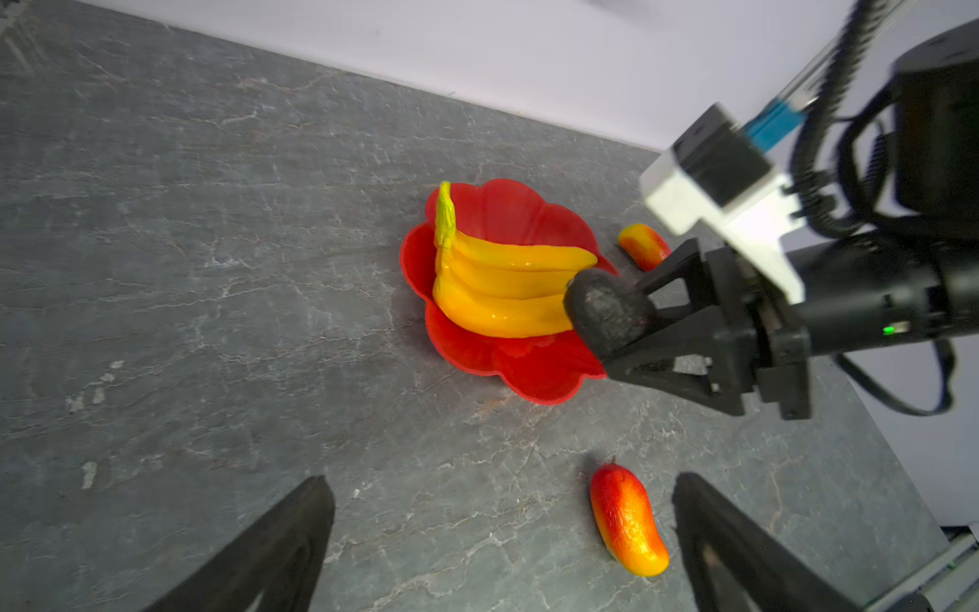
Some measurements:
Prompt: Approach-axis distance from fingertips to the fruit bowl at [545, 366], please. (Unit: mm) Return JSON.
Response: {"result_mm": 220}

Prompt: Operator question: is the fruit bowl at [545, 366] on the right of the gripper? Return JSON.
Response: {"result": true}

